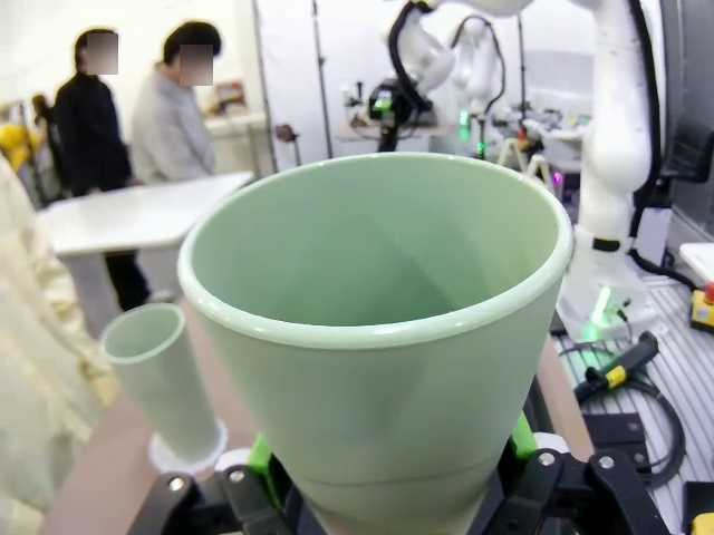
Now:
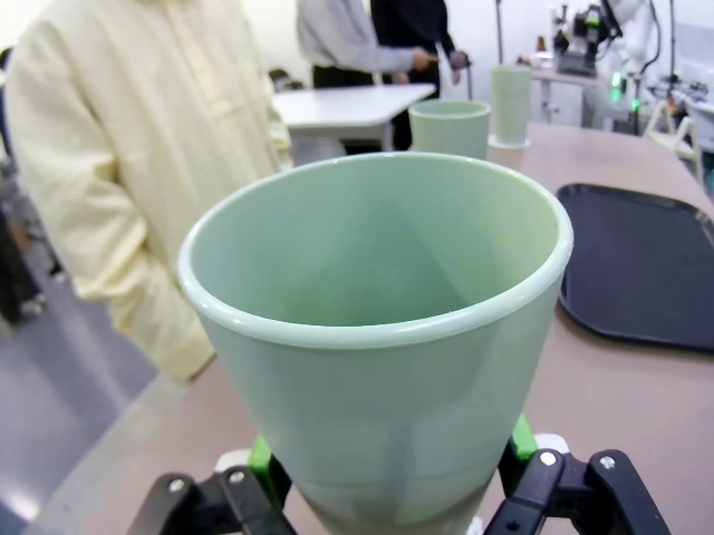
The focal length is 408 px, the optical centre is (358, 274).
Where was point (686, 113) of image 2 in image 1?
[540, 143]
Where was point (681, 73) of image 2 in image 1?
[532, 100]
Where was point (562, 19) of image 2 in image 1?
[358, 100]
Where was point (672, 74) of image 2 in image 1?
[523, 102]
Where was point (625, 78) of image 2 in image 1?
[470, 119]
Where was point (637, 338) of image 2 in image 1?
out of view
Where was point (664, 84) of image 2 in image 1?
[516, 113]
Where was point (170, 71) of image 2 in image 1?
out of view
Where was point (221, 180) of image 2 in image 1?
out of view
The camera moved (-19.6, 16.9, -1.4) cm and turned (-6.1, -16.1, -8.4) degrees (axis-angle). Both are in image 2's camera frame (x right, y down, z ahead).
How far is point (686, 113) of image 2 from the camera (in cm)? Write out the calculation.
In image 1: (540, 143)
Lens distortion: too large to triangulate
Depth by eye ≈ 162.4 cm
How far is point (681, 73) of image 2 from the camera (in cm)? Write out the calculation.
In image 1: (532, 100)
Lens distortion: too large to triangulate
Depth by eye ≈ 170.3 cm
